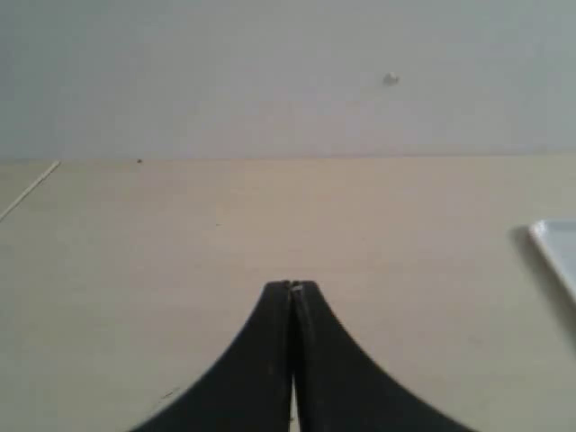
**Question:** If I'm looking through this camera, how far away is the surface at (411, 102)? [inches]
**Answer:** It's roughly 25.9 inches from the lens.

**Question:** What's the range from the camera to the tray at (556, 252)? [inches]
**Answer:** 18.3 inches from the camera.

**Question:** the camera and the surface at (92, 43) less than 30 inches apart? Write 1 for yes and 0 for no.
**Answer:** 1

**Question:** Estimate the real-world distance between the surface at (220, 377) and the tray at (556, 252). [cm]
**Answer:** Straight line: 49.0 centimeters.

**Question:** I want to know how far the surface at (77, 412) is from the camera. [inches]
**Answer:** I'd say 12.3 inches.

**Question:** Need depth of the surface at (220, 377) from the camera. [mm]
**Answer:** I'd say 73 millimeters.

